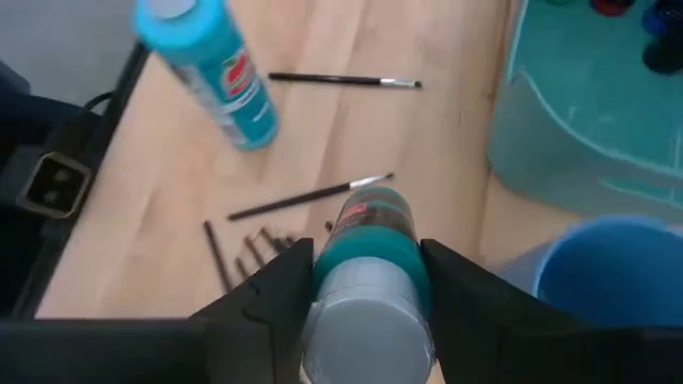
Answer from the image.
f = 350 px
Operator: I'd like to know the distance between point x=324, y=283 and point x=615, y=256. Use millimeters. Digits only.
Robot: 180
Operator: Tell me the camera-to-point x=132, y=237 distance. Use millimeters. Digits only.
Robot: 288
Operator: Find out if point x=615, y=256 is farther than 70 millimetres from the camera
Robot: Yes.
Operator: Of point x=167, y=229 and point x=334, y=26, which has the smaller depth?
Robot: point x=167, y=229
